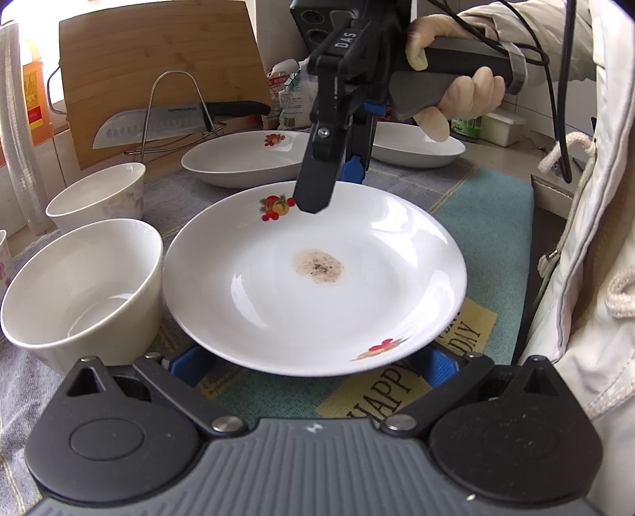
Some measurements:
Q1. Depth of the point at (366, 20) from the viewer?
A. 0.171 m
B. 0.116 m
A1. B

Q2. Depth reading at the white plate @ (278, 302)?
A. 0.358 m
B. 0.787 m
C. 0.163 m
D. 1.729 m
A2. C

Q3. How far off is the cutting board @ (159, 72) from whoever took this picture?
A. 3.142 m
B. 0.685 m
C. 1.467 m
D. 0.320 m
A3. D

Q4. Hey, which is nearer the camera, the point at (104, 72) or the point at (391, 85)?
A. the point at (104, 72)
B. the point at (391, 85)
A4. B

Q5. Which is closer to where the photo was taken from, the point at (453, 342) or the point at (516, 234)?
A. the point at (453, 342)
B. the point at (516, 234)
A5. A

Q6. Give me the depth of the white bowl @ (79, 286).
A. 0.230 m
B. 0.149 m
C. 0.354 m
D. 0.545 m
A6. B

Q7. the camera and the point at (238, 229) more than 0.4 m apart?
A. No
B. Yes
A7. A

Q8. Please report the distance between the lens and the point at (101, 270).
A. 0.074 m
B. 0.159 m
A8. B

